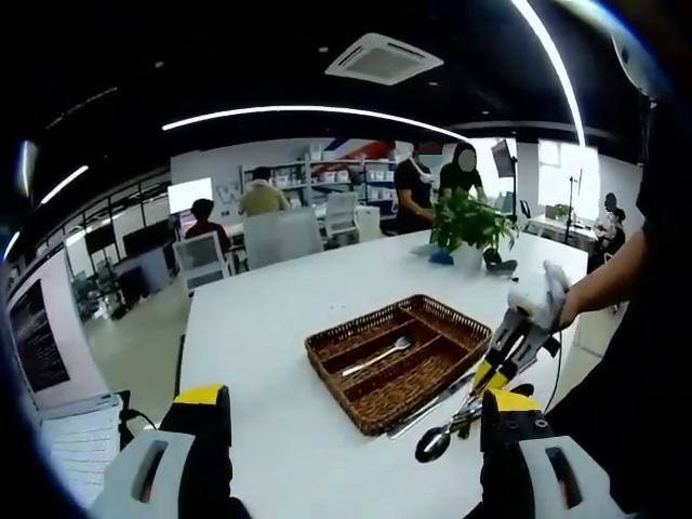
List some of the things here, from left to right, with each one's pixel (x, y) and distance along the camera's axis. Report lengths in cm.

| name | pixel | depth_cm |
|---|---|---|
| computer monitor | [182, 197] | 217.3 |
| computer monitor | [187, 220] | 230.9 |
| white office chair | [201, 261] | 176.5 |
| white office chair | [262, 236] | 123.6 |
| white office chair | [300, 236] | 131.3 |
| white office chair | [340, 218] | 302.7 |
| silver knife | [402, 427] | 31.3 |
| silver spoon | [404, 342] | 50.4 |
| brown wicker basket | [448, 342] | 45.5 |
| green potted plant | [464, 226] | 78.8 |

